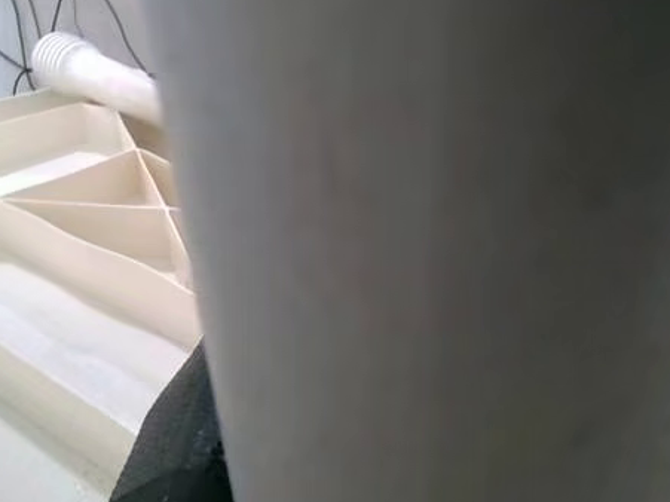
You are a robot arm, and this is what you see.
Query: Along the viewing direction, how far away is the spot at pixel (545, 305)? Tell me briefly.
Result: The camera is separated from the spot at pixel (545, 305) by 4.8 cm.
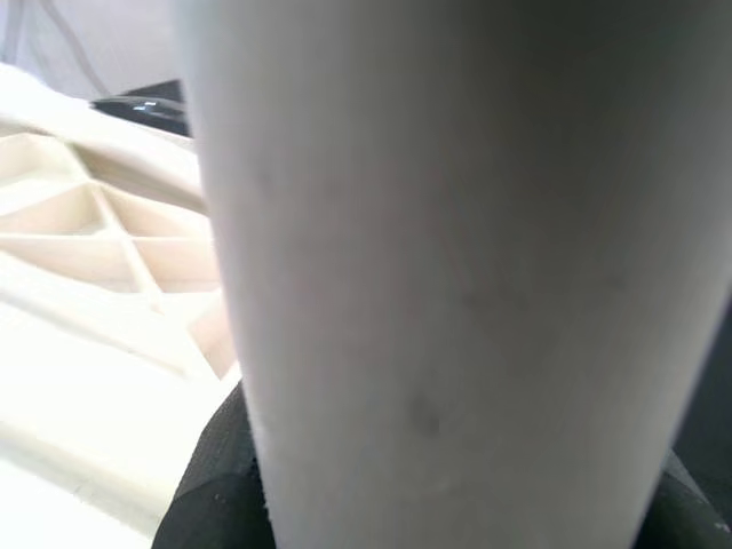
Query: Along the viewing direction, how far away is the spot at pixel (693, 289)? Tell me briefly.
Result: The camera is separated from the spot at pixel (693, 289) by 4.8 cm.
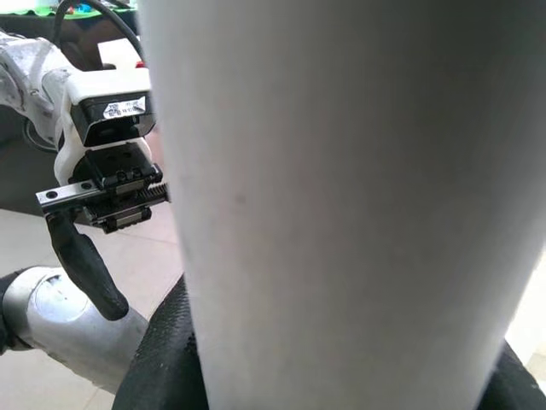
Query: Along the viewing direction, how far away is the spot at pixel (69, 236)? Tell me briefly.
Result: The camera is separated from the spot at pixel (69, 236) by 23.5 cm.
